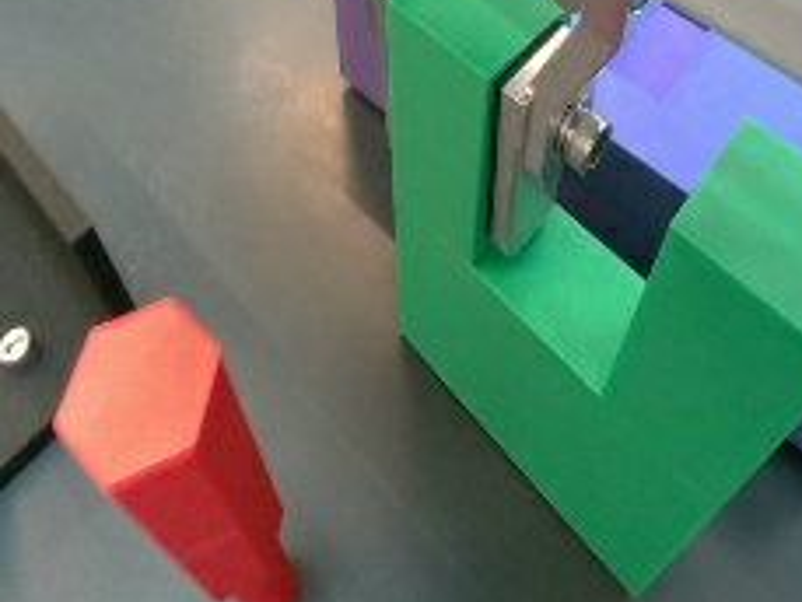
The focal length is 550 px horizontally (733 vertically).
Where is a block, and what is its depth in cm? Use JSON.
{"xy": [152, 411], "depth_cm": 7.5}
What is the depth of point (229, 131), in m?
0.238
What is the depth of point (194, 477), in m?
0.079
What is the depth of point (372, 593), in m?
0.160
